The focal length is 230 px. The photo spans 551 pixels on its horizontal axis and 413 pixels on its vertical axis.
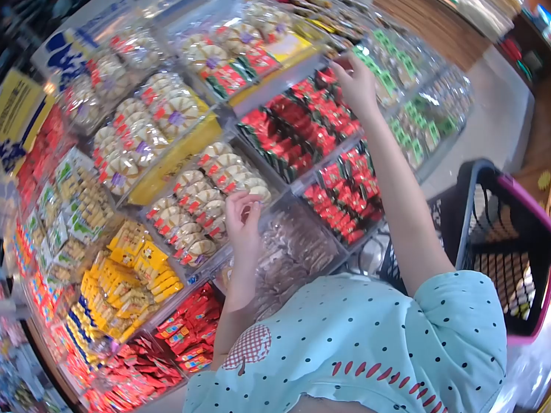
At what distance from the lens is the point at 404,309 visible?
18.5 centimetres

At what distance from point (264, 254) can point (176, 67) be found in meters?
0.508

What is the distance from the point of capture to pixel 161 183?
0.487 meters

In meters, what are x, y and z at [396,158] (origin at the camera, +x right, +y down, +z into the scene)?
(0.180, -0.073, 0.302)

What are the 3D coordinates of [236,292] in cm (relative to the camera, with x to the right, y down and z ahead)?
(-6.8, 14.7, 37.0)

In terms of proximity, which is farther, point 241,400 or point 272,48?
point 272,48

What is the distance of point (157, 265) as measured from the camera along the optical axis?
1.435 ft

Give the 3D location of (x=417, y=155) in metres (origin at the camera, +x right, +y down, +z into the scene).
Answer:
(0.440, -0.164, 0.601)

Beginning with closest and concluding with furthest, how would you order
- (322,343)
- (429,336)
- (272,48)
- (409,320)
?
(429,336)
(409,320)
(322,343)
(272,48)

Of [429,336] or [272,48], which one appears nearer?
[429,336]

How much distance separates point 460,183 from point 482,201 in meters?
0.171

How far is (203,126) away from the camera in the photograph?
0.453 metres

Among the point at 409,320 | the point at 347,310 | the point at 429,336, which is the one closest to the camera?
the point at 429,336

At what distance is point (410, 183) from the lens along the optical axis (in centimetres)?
30.0

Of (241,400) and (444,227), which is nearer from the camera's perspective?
(241,400)

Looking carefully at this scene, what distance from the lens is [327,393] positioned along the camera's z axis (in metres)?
0.147

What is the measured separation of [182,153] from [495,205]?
81.2 centimetres

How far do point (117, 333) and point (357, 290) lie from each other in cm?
58.3

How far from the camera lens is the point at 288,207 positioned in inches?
21.89

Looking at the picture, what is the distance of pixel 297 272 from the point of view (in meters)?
0.538

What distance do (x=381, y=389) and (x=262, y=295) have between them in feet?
1.412

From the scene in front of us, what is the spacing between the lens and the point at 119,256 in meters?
0.418

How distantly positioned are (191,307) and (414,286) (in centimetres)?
56.3
